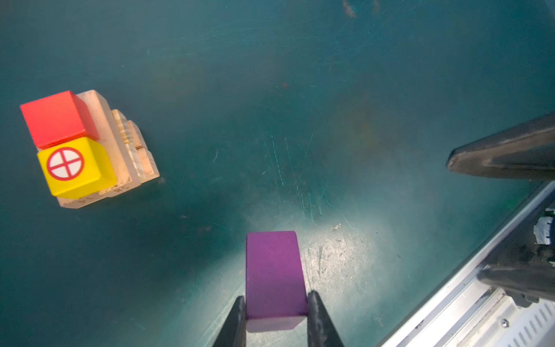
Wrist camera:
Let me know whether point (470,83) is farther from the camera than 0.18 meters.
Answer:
yes
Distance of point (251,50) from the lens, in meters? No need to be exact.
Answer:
0.22 meters from the camera.
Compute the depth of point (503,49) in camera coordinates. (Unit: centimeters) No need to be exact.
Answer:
Depth: 29 centimeters.
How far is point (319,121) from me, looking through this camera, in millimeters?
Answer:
Somewhere near 224 millimeters.
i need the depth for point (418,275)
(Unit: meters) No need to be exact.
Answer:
It's roughly 0.23 meters from the lens.
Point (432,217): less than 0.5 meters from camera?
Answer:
yes
